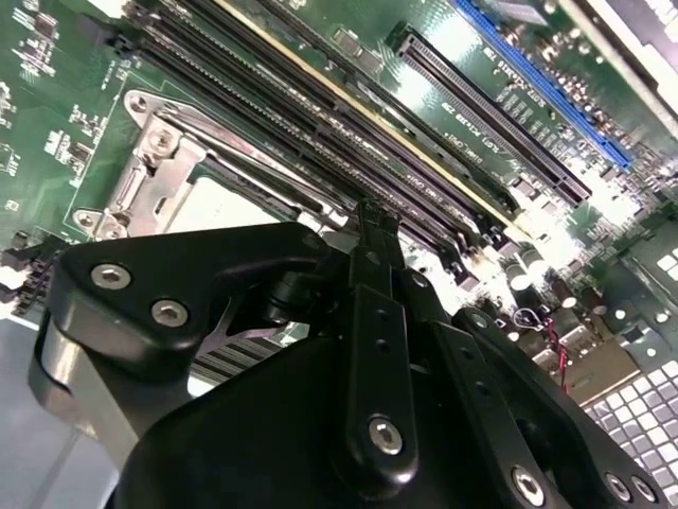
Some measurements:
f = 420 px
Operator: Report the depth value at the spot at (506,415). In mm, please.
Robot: It's 79 millimeters away.
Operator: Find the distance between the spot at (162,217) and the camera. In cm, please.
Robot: That's 15.9 centimeters.
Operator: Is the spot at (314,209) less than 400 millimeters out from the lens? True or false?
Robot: true
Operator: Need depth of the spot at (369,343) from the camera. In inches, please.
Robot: 3.2 inches.
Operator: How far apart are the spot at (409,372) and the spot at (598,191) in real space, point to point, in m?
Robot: I get 0.129 meters.
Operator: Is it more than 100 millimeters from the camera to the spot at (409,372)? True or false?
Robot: false
